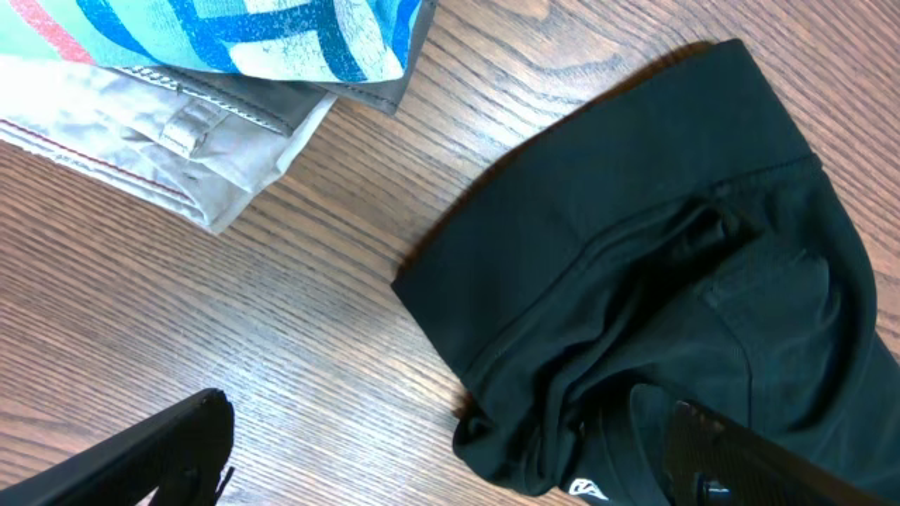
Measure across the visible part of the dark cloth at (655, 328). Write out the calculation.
Real span ≈ 18.6 cm
Edges: (472, 397), (863, 251)
Span in the image = √((863 − 472)² + (397 − 251)²) = 417 px
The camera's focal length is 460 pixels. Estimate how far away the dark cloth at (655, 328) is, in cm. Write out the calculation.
Depth = focal length × real span ÷ span in the image = 460 × 18.6 ÷ 417 = 20.5 cm
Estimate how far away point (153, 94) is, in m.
0.154
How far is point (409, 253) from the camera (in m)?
0.216
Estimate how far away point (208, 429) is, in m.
0.087
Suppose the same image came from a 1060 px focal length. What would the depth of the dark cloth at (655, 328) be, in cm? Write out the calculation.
Depth = focal length × real span ÷ span in the image = 1060 × 18.6 ÷ 417 = 47.3 cm
